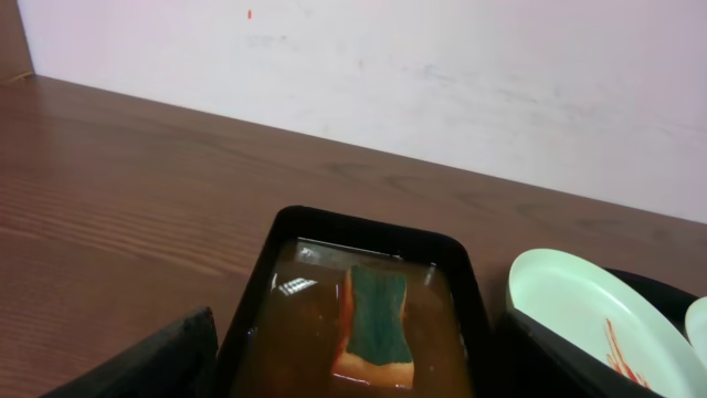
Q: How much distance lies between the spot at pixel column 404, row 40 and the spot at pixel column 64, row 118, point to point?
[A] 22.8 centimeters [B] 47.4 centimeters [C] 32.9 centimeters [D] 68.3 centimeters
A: [B] 47.4 centimeters
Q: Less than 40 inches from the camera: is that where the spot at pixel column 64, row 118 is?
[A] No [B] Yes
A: [B] Yes
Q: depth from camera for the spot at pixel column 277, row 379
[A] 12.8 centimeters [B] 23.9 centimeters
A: [B] 23.9 centimeters
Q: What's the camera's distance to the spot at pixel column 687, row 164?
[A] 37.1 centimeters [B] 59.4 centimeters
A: [B] 59.4 centimeters
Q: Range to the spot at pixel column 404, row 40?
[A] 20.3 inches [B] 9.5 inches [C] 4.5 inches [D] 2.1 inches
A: [A] 20.3 inches
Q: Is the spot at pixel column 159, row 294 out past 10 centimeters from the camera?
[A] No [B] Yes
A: [B] Yes
